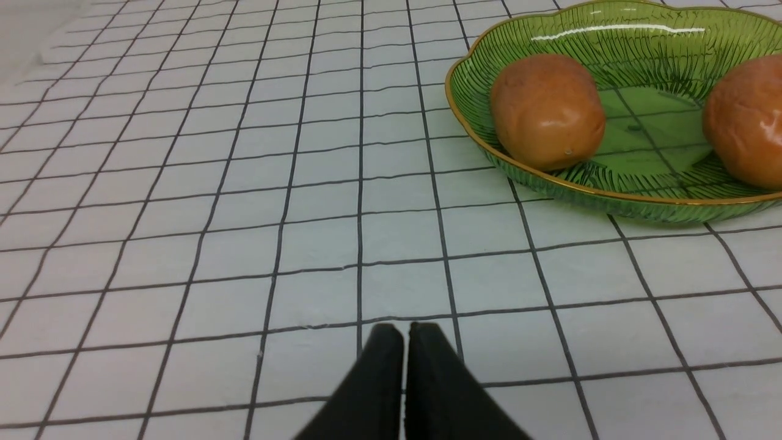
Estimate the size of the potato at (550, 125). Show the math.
Physical span ~ 7.3 cm
Edge pixels: (529, 57), (564, 168)
Span in pixels = sqrt((564 - 529)**2 + (168 - 57)**2) = 116 px
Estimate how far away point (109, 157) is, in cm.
41.4
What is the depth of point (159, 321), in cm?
29.1
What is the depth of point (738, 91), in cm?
29.9
